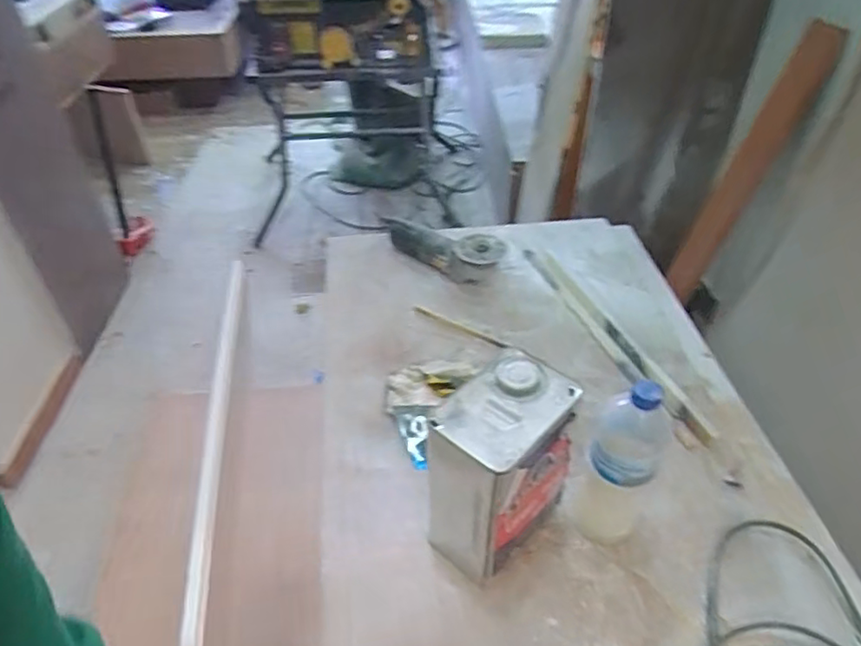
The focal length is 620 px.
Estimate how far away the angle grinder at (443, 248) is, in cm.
121.6
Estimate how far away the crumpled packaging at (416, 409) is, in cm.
96.1
